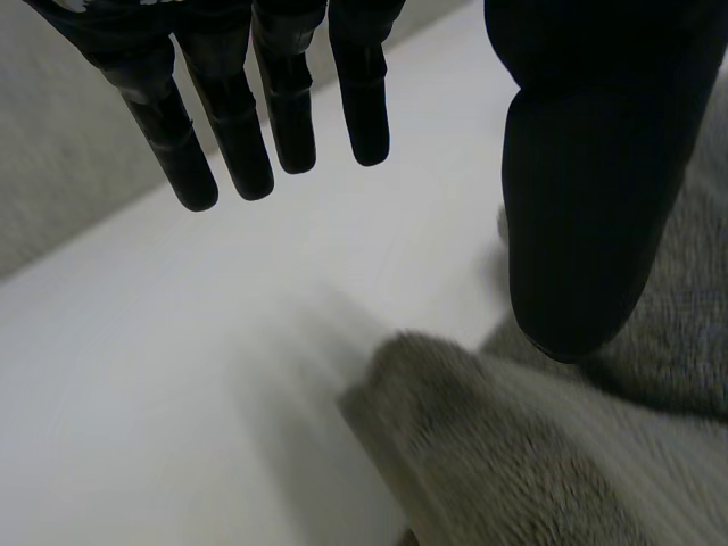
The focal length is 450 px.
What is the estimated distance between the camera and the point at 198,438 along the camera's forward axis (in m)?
0.266

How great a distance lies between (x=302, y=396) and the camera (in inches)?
10.32

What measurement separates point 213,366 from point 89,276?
29.3cm

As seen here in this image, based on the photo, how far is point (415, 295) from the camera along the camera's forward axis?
297 mm

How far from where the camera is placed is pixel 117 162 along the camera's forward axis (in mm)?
634

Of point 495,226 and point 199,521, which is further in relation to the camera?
point 495,226

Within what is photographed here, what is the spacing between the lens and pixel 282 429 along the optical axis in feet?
0.817

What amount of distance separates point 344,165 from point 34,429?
359 mm

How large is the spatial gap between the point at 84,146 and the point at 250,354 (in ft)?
1.596

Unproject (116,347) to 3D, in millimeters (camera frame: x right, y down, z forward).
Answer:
(-209, 60, 374)

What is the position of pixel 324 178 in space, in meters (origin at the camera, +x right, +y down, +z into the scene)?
(-0.043, -0.106, 0.477)

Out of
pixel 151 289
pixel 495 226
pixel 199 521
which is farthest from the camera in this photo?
pixel 151 289

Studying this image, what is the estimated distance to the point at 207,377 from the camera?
0.305 meters

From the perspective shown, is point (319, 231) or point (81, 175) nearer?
point (319, 231)

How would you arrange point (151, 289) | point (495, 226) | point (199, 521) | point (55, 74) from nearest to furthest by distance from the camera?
point (199, 521), point (495, 226), point (151, 289), point (55, 74)

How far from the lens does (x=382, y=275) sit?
1.056 feet

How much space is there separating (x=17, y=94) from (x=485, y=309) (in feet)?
2.052

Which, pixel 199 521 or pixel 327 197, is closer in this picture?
pixel 199 521

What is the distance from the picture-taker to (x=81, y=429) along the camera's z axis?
1.022 ft

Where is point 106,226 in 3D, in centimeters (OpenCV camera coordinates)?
(-36.5, -7.0, 62.5)

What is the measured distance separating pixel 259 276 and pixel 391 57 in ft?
1.774

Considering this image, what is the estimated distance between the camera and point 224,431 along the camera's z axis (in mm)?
262

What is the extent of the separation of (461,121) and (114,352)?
394 mm
